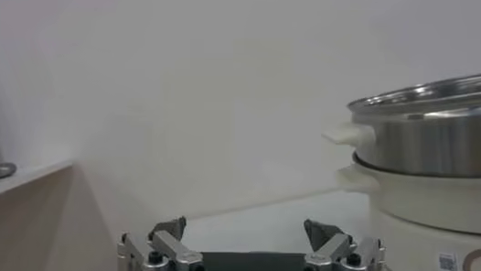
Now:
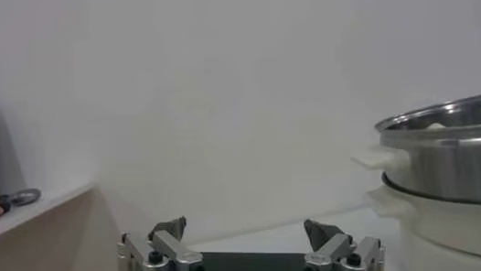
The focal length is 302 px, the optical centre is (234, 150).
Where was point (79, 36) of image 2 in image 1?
[57, 7]
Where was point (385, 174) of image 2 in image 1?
[355, 153]
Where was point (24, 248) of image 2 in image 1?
[2, 224]
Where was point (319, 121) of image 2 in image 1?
[300, 103]
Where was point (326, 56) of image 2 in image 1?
[310, 37]
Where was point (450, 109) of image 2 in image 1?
[421, 92]
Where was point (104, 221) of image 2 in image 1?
[84, 198]
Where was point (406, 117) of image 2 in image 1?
[379, 98]
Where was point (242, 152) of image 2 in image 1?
[223, 132]
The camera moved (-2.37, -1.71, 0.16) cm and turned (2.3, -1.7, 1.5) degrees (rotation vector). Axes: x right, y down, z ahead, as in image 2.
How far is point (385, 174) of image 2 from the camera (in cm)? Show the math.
Match in image 1: (355, 153)
Lens distortion: small
Corrected for the turn = (355, 153) rotated by (-2.3, 1.7, -1.5) degrees = (366, 162)
Parallax in x = 366 - 385 = -19 px
Pixels from centre = 366 - 234 = 132 px
Depth = (focal length × move right - pixels from centre × move ahead) / parallax = (302 × (-2.37) - 132 × 0.16) / (-19) = (-715.74 - 21.12) / (-19) = -736.86 / (-19) = 38.8 cm
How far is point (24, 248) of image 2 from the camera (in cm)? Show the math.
Match in image 1: (2, 224)
Lens distortion: small
Corrected for the turn = (2, 224) rotated by (-2.3, 1.7, -1.5) degrees = (16, 241)
Parallax in x = 16 - 24 = -8 px, too small to triangulate
Depth ≈ 75.6 cm
